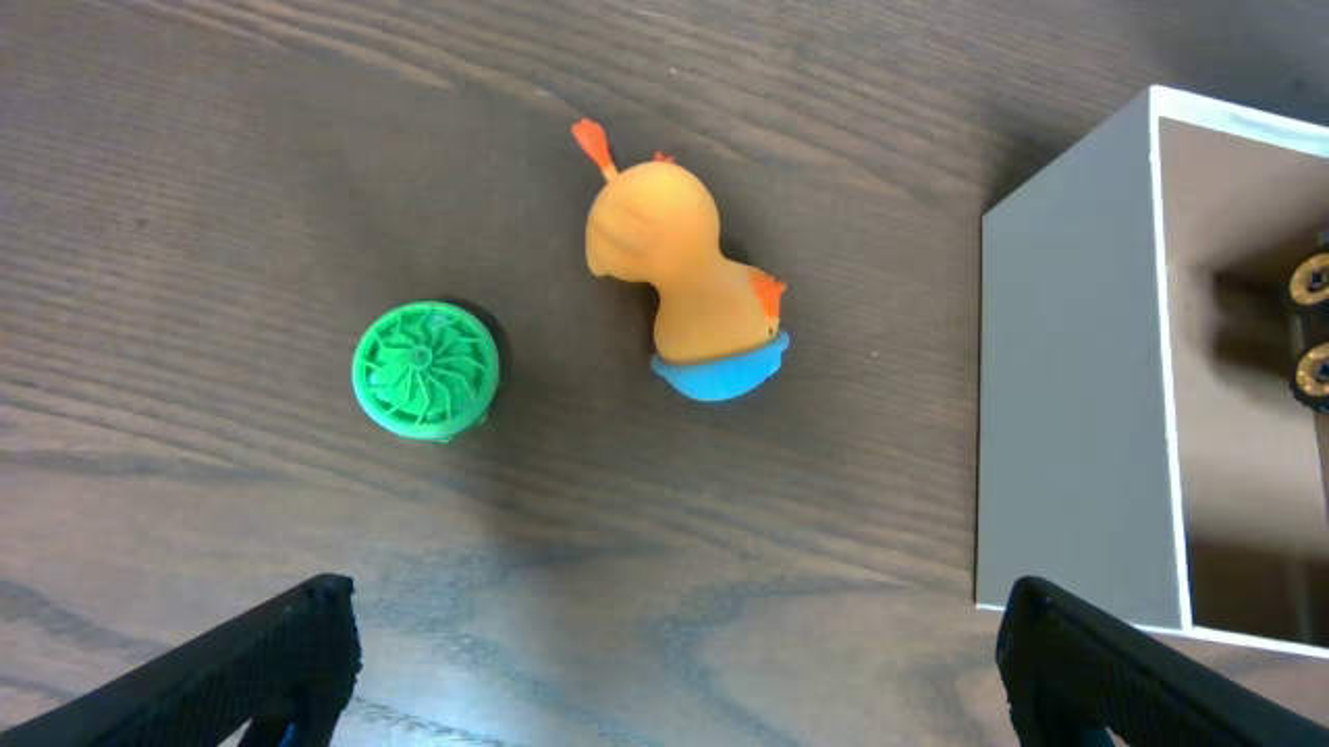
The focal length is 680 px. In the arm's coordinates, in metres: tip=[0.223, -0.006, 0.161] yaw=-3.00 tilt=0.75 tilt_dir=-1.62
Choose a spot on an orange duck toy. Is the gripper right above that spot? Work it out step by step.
Orange duck toy: at (653, 225)
Where the gripper would land: (584, 581)
Error right in the picture: about 0.016 m
Error up in the picture: about 0.128 m
Picture right, in the arm's axes = (cos(yaw), sin(yaw)) = (cos(-3.00), sin(-3.00)) = (-0.990, -0.141)
Picture up, in the arm's axes = (-sin(yaw), cos(yaw)) = (0.141, -0.990)
Move = error right * picture right + error up * picture up = 0.016 * (-0.990, -0.141) + 0.128 * (0.141, -0.990) = (0.002, -0.129) m
Goal = tip + move = (0.223, -0.006) + (0.002, -0.129) = (0.225, -0.135) m
Distance to move = sqrt(0.002^2 + (-0.129)^2) = 0.129 m
Lined up (within 0.02 m)? 0.129 >= 0.02, so no
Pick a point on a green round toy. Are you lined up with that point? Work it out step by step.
Green round toy: at (426, 351)
Where the gripper would land: (584, 581)
Error right in the picture: about -0.062 m
Error up in the picture: about 0.080 m
Picture right, in the arm's axes = (cos(yaw), sin(yaw)) = (cos(-3.00), sin(-3.00)) = (-0.990, -0.141)
Picture up, in the arm's axes = (-sin(yaw), cos(yaw)) = (0.141, -0.990)
Move = error right * picture right + error up * picture up = -0.062 * (-0.990, -0.141) + 0.080 * (0.141, -0.990) = (0.073, -0.070) m
Goal = tip + move = (0.223, -0.006) + (0.073, -0.070) = (0.296, -0.076) m
Distance to move = sqrt(0.073^2 + (-0.070)^2) = 0.101 m
Lined up (within 0.02 m)? 0.101 >= 0.02, so no
